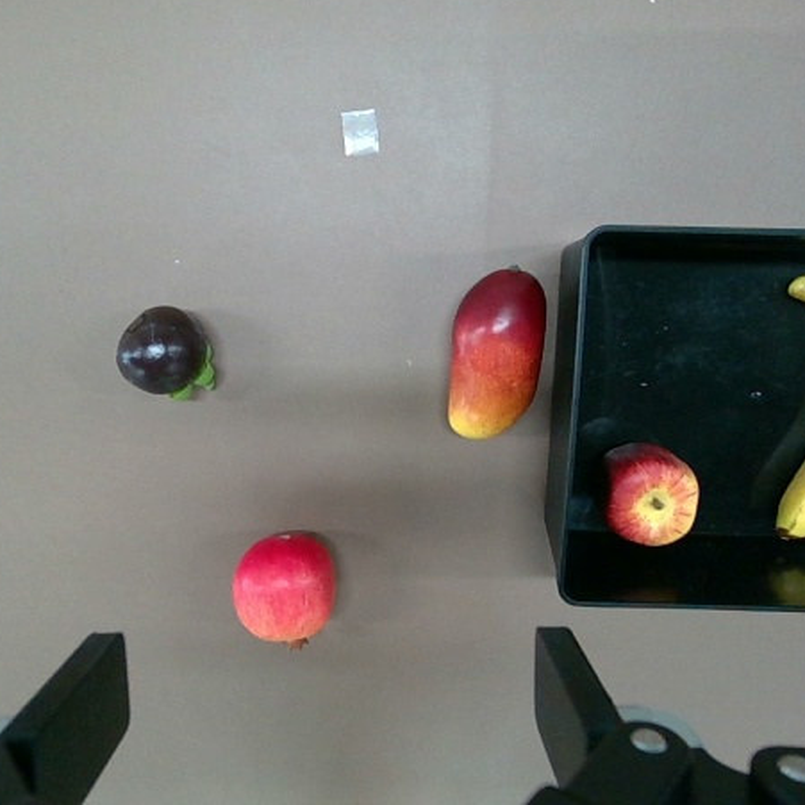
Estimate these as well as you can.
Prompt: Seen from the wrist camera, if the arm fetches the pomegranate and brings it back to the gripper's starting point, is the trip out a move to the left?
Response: yes

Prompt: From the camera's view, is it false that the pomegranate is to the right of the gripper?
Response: yes

